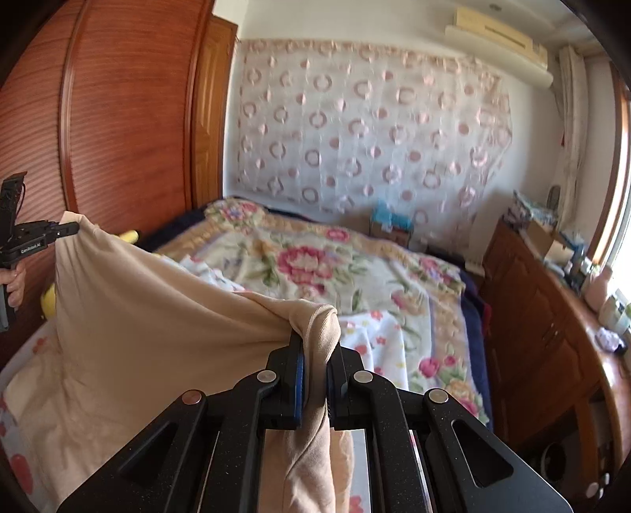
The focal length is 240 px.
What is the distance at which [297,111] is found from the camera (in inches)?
53.01

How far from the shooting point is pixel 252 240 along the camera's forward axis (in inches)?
39.41

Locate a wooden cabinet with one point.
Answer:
(544, 315)

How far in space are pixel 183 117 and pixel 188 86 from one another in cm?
16.9

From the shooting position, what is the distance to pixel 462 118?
1100 mm

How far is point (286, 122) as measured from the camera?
4.612 feet

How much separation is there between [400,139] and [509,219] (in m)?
0.959

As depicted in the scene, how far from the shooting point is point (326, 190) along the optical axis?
63.89 inches

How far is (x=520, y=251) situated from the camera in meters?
1.085

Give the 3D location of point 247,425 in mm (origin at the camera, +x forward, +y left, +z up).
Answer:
(53, 17, -41)

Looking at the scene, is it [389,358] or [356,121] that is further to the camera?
[356,121]

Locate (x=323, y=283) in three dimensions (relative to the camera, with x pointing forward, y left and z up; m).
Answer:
(0.848, -0.034, -0.052)

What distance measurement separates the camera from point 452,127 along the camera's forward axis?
115.3 centimetres

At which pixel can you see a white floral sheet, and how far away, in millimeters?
(378, 347), 624 millimeters

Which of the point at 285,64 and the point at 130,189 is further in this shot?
the point at 285,64

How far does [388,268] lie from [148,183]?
1160 millimetres

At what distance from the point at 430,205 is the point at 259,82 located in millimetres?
1448

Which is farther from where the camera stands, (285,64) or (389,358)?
(285,64)

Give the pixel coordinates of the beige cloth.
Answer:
(157, 315)

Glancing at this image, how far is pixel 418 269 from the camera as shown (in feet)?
3.305
